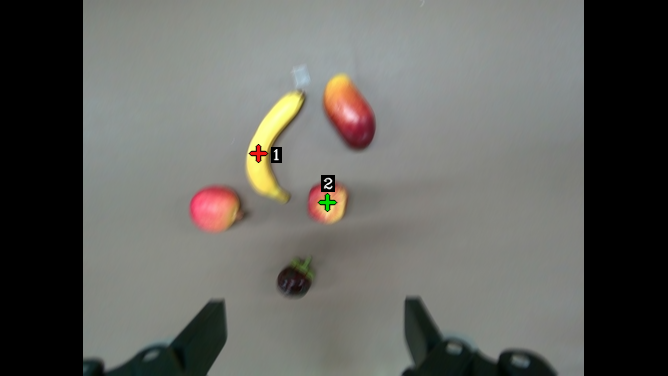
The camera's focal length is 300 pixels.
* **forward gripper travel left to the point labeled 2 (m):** 0.331
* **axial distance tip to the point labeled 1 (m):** 0.343
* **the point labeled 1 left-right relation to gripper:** left
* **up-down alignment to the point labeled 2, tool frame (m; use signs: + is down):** -0.015
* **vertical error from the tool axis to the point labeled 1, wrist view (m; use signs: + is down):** -0.095
